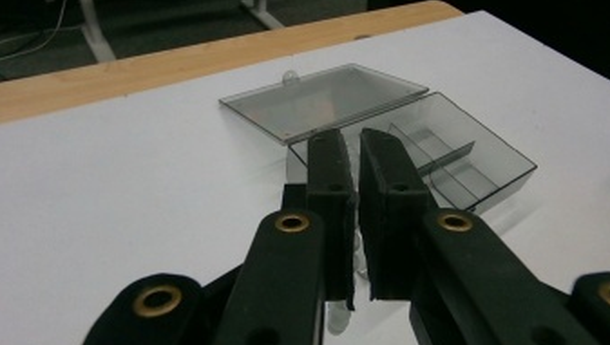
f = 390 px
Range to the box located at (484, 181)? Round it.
38 cm, roughly.

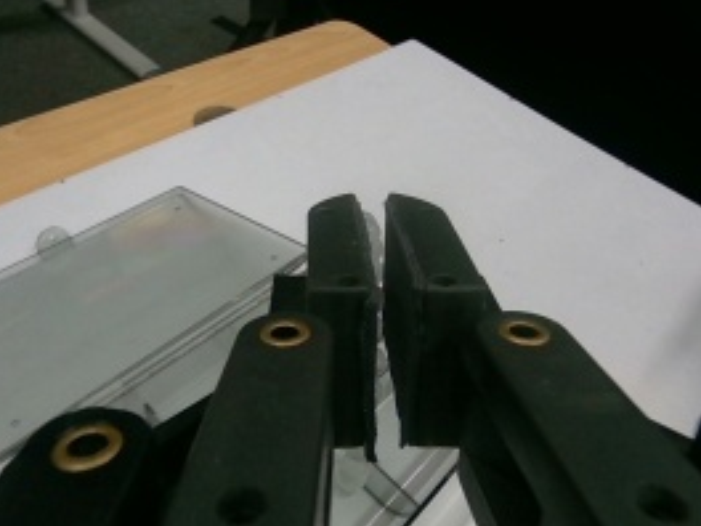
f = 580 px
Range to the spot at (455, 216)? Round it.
44 cm, roughly.

